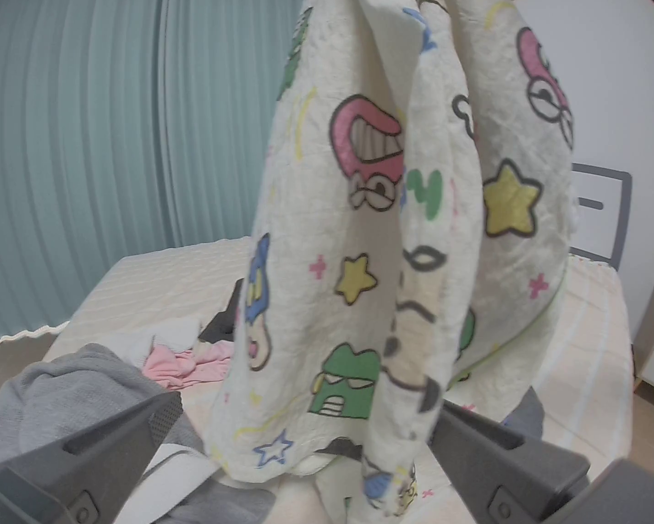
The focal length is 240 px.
Point 211,368 has a depth from the camera of 28.8 cm.
Subtracting the depth of point 164,190 from that of point 262,94 gives 17.7 cm.
Looking through the camera, point 244,113 is about 130.5 cm away.
In camera coordinates, point 166,217 has a depth of 119.8 cm.
Looking through the camera, point 231,211 is about 142.9 cm away.
From the viewpoint of this photo, point 118,179 is 99.7 cm away.
